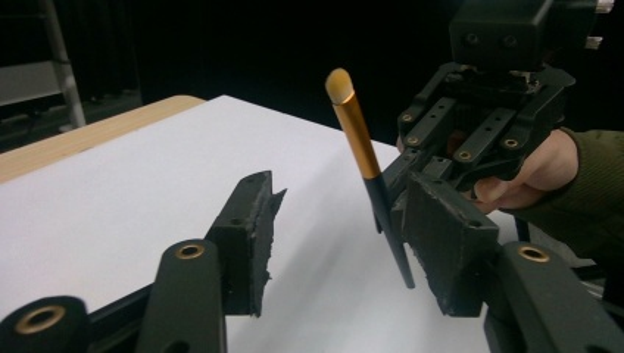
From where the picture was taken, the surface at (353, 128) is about 10.7 cm away.
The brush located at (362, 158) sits 11.5 cm from the camera.
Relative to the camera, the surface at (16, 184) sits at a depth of 31.6 cm.
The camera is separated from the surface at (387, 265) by 29.8 cm.
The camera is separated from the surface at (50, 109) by 182.6 cm.
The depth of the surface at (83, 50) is 184.5 cm.
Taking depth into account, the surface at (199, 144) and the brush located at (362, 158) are 36.0 cm apart.
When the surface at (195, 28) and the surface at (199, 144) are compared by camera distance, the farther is the surface at (195, 28).
